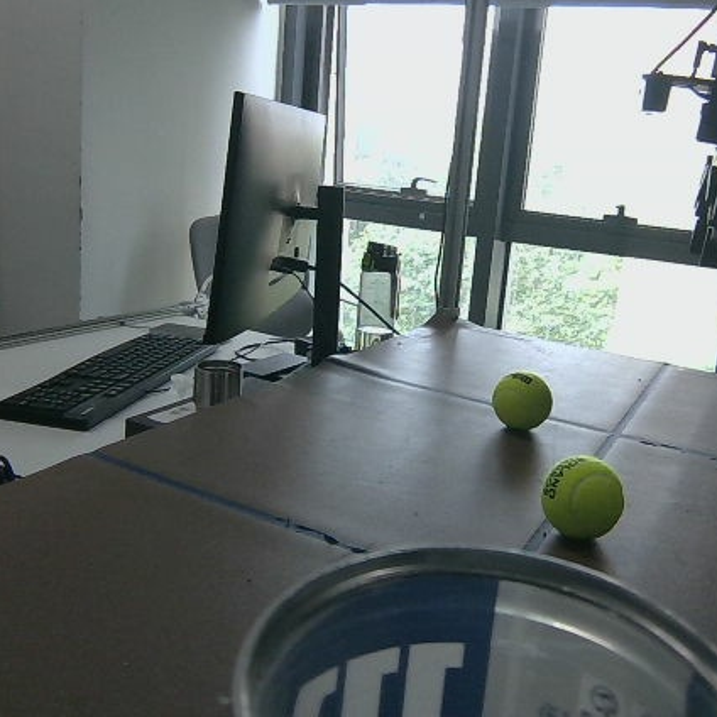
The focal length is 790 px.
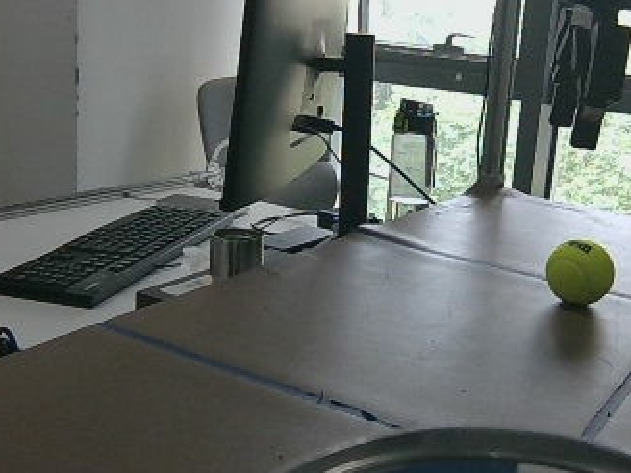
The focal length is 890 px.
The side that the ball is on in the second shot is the right.
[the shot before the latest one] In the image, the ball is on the right.
